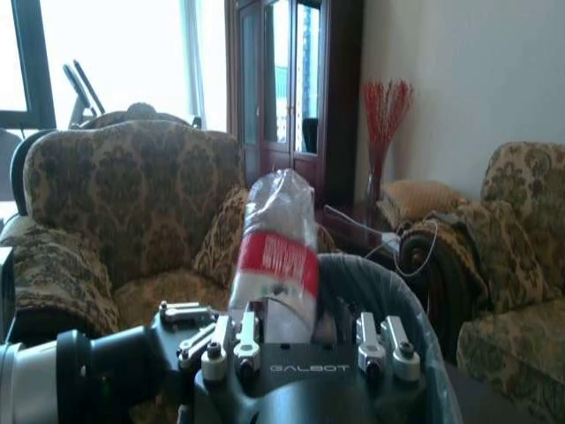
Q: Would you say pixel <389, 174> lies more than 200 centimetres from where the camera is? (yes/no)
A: Yes
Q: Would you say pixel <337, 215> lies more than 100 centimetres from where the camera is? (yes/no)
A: Yes
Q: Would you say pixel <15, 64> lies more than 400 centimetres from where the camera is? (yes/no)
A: No
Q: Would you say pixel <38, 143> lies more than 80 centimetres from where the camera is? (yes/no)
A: Yes
